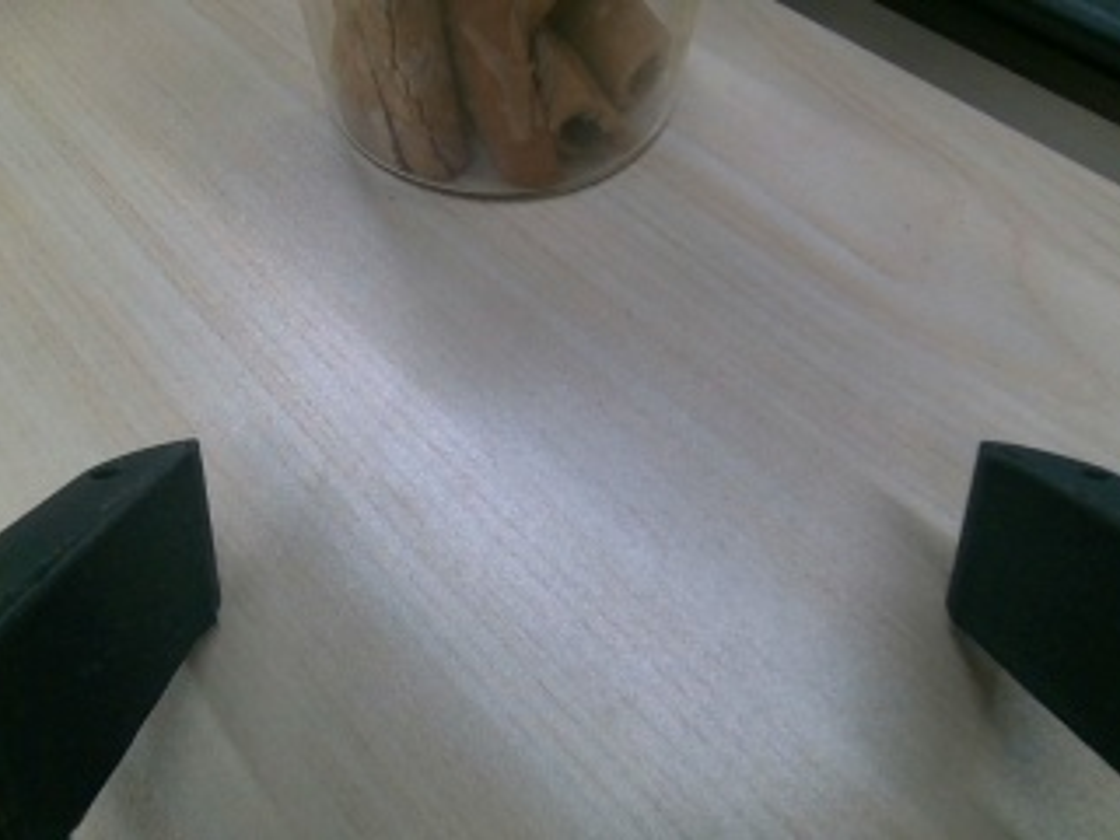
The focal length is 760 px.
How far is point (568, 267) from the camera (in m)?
0.120
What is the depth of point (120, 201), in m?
0.127
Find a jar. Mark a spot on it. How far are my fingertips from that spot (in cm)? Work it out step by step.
Where the fingertips would meet: at (573, 463), depth ≈ 11.2 cm
Jar: at (502, 96), depth ≈ 11.1 cm
Forward = object depth − fingertip depth = 11.1 − 11.2 = -0.1 cm
Right of the fingertips ≈ -1.0 cm
Down from the fingertips ≈ -5.4 cm
Total distance = √(forward² + right² + down²) = √((-0.1)² + (-1.0)² + (-5.4)²) = 5.5 cm
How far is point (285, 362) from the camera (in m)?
0.113
